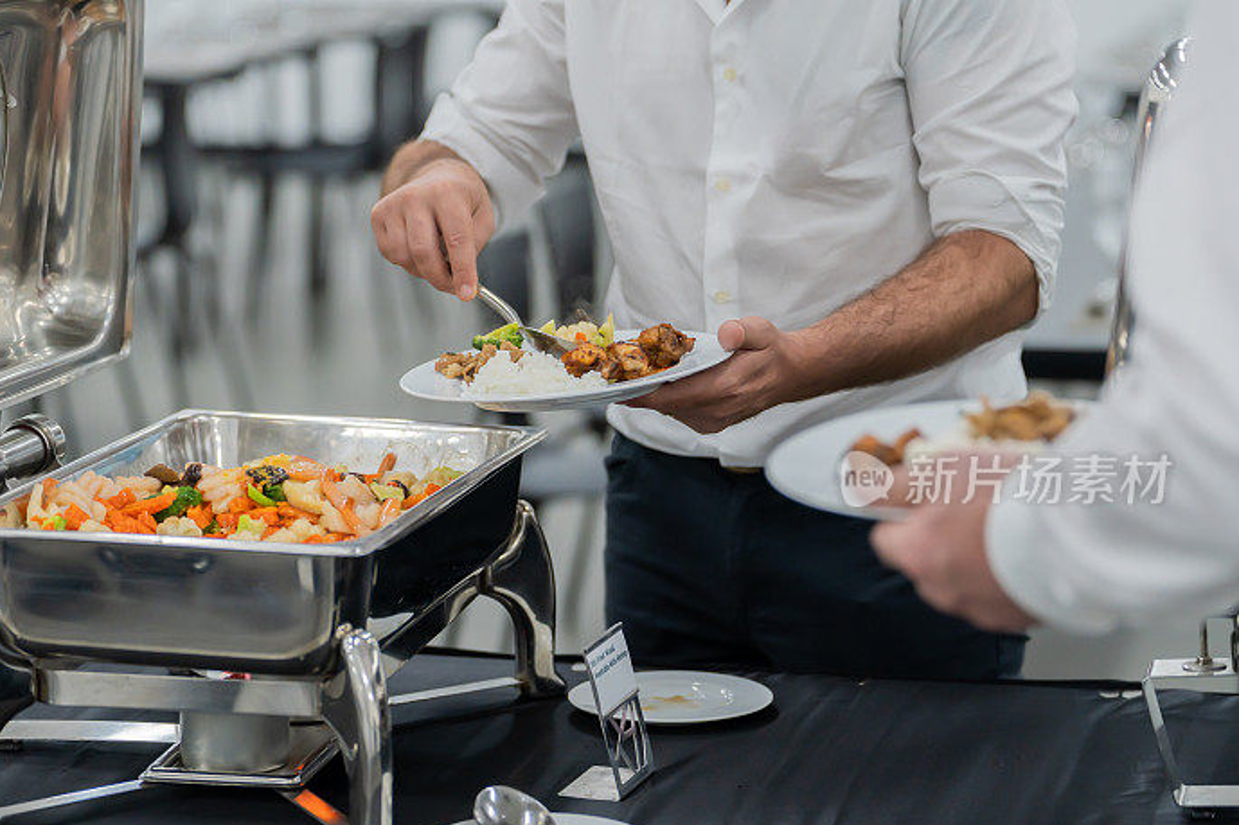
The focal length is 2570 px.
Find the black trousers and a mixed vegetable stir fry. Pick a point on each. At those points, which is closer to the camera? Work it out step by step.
Black trousers: pixel (766, 581), depth: about 269.6 cm
Mixed vegetable stir fry: pixel (232, 500), depth: about 225.3 cm
Depths: 225.3 < 269.6
Closer to the camera: mixed vegetable stir fry
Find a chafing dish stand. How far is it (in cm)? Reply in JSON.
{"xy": [320, 701], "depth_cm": 210.8}
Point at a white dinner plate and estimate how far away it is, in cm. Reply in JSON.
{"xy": [565, 401], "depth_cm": 223.8}
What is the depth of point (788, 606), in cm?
269.2
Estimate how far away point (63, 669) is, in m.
2.152
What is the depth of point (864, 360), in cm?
247.5
